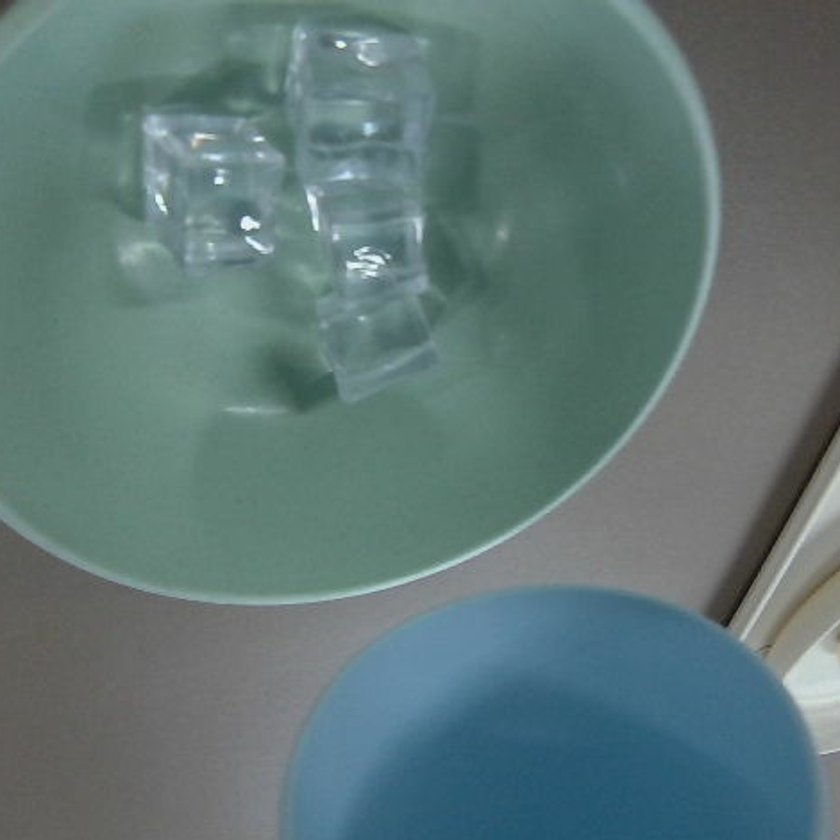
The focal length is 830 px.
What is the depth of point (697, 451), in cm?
28.0
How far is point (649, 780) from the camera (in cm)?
16.0
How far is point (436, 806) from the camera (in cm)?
15.2
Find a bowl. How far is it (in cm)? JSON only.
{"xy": [547, 719], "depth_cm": 16.4}
